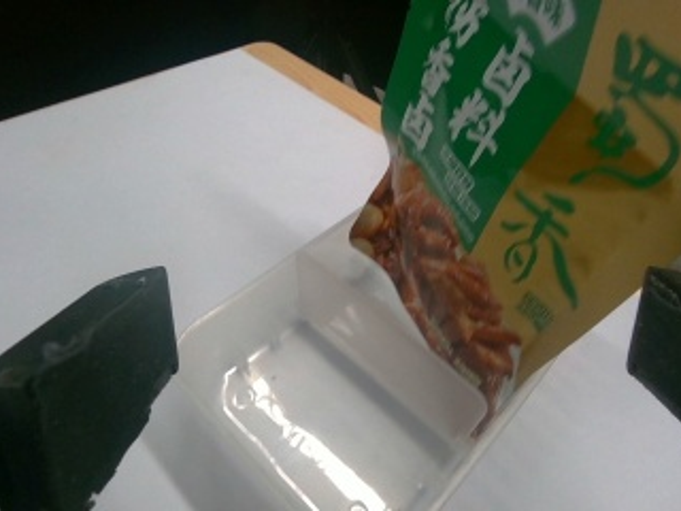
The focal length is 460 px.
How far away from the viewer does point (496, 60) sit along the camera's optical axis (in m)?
0.169

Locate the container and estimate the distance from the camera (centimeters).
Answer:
(337, 392), 27.0 centimeters

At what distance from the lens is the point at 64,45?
2.982 feet

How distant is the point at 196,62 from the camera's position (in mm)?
541

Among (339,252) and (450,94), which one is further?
(339,252)

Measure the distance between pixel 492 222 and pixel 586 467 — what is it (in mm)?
158

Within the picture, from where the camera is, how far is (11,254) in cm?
34.1

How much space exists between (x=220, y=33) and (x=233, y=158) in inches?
38.37

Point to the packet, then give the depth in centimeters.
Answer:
(507, 160), 16.9 centimeters

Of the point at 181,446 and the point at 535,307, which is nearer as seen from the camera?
the point at 535,307

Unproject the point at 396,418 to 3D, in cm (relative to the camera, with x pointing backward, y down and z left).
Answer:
(-25.9, 9.2, -3.2)

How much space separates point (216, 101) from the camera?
48.5cm

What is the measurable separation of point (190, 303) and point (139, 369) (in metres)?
0.248

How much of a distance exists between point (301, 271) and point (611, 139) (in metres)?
0.178

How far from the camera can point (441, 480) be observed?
23.6 centimetres

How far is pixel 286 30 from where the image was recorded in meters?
1.451

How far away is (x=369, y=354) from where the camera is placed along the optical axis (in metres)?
0.266

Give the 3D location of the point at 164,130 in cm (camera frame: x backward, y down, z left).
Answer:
(-44.6, -11.8, 16.6)
